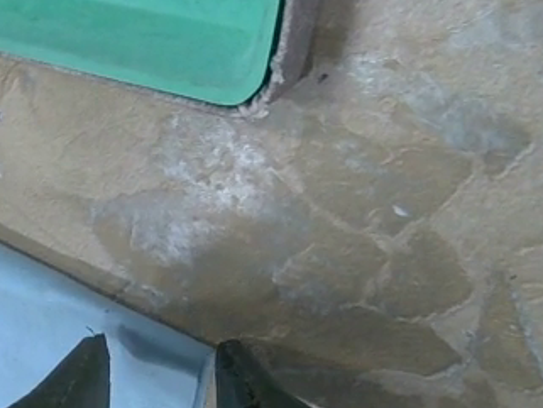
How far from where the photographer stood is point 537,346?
123mm

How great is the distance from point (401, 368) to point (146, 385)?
6.3 centimetres

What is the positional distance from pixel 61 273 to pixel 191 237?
0.041 metres

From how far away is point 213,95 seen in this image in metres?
0.112

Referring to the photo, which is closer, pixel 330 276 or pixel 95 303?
pixel 330 276

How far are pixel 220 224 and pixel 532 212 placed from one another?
5.8 cm

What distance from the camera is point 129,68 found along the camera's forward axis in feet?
0.384

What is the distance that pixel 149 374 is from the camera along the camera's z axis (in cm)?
15.7

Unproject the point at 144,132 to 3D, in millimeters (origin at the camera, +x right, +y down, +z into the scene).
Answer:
(-27, -15, 139)

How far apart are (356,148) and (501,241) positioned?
29 millimetres

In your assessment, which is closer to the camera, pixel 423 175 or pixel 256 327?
pixel 423 175

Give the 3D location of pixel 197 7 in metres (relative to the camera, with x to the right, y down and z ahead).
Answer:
(-0.014, -0.035, 0.123)

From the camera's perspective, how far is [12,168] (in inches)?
6.17

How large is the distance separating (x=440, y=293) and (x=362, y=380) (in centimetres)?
2.6

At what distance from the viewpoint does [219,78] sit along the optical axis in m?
0.113

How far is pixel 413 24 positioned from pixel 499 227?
3.7cm

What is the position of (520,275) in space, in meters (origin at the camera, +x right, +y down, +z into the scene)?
(0.042, 0.013, 0.120)

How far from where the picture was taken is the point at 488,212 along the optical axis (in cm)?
11.9

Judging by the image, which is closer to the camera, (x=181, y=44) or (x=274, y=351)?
(x=181, y=44)

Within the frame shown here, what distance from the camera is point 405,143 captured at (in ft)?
0.395

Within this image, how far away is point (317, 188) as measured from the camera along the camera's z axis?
12.9 cm
